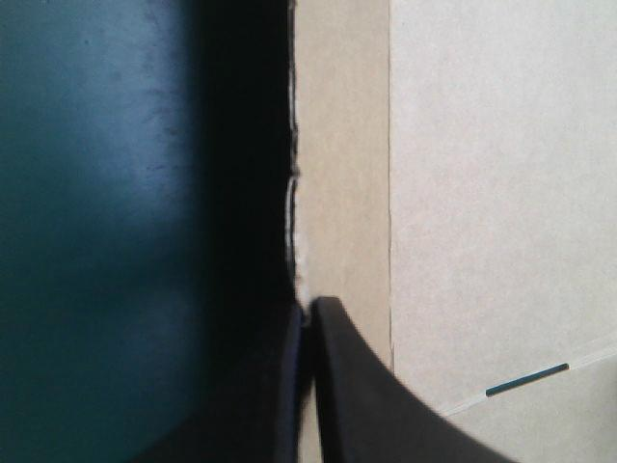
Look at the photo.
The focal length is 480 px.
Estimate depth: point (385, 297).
Approximately 207 mm
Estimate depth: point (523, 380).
Approximately 261 mm
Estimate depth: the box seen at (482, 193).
Approximately 230 mm
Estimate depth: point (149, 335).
Approximately 172 mm
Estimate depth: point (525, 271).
Approximately 251 mm
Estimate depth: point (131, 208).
Approximately 163 mm
